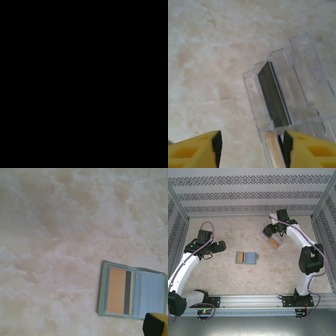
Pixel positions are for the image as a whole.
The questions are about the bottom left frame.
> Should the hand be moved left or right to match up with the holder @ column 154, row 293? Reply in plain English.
Measured against the claw, the holder @ column 154, row 293 lies right.
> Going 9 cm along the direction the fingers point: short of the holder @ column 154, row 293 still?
Yep.
